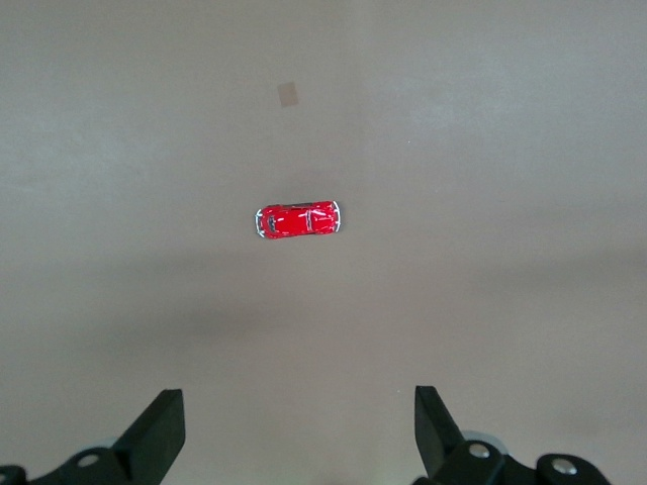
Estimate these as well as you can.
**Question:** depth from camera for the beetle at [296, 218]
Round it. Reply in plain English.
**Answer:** The camera is separated from the beetle at [296, 218] by 0.53 m.

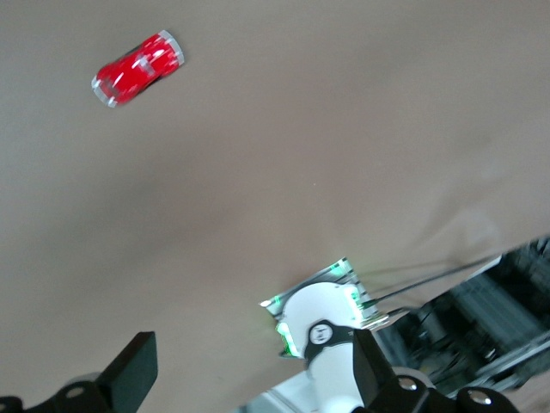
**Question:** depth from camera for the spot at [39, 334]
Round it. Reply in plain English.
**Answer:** The camera is separated from the spot at [39, 334] by 0.59 m.

